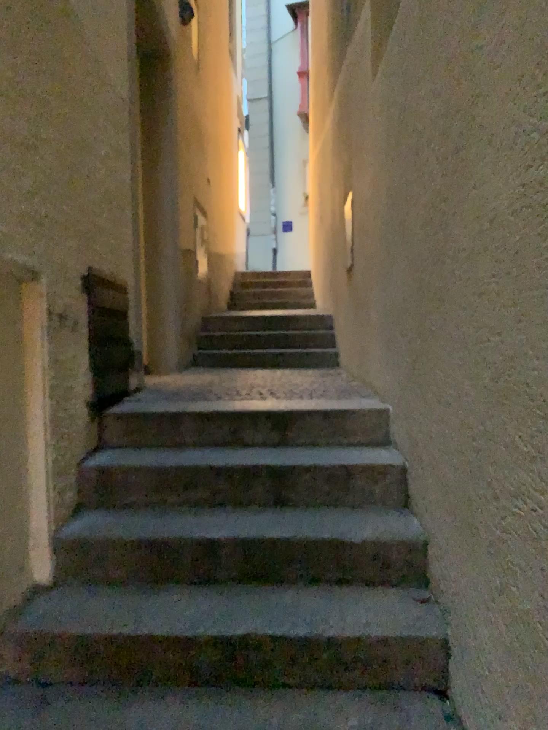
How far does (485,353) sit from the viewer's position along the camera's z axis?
1422mm

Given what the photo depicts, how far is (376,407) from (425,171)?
3.82 feet

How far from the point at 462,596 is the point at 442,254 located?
96 centimetres

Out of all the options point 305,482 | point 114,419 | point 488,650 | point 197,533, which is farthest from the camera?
point 114,419

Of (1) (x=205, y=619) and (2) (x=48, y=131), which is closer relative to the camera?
(1) (x=205, y=619)

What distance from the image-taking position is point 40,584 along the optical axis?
212cm

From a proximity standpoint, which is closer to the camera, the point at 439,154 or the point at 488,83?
the point at 488,83

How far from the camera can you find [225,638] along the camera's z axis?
181 centimetres

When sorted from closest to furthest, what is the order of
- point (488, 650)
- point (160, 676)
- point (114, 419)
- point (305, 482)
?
point (488, 650) < point (160, 676) < point (305, 482) < point (114, 419)

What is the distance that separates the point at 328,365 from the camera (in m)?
4.95

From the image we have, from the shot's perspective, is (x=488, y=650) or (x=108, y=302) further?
(x=108, y=302)

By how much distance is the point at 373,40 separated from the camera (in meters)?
3.06

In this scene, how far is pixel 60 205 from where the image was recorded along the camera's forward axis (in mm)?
2303

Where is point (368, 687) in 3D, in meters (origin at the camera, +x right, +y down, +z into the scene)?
(0.27, 0.95, 1.76)

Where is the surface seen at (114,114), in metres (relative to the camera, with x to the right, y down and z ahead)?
(-0.78, -1.20, 3.01)

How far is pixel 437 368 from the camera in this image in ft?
6.28

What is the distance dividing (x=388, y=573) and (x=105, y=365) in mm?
1614

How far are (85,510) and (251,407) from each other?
0.88 meters

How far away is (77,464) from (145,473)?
0.28 m

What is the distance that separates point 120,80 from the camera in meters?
3.08

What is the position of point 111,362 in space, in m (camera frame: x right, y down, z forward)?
(-0.78, 0.02, 2.96)

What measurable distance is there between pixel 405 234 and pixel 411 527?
1.11m

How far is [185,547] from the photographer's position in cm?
214
